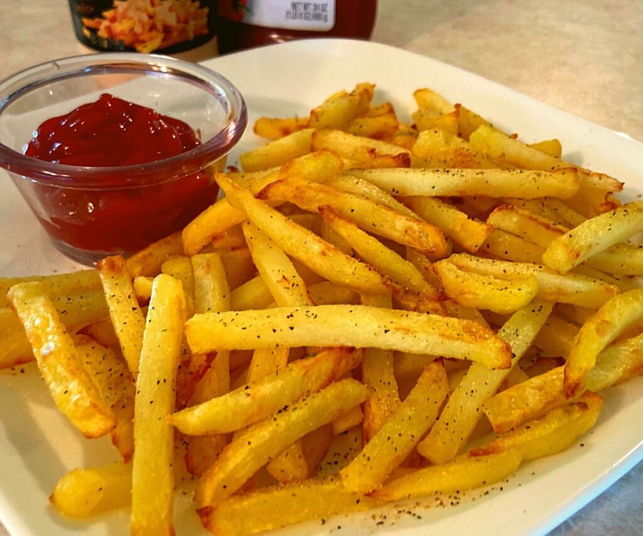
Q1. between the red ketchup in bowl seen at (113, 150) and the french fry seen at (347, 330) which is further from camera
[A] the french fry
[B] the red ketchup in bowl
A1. B

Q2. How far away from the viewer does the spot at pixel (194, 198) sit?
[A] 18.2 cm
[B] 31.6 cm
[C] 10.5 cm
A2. B

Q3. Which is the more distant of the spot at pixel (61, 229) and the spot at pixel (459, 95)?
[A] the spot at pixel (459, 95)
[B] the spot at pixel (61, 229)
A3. A

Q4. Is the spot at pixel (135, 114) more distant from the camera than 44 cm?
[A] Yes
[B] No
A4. B

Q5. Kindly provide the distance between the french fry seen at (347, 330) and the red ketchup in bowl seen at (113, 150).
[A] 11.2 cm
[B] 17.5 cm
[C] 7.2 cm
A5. A

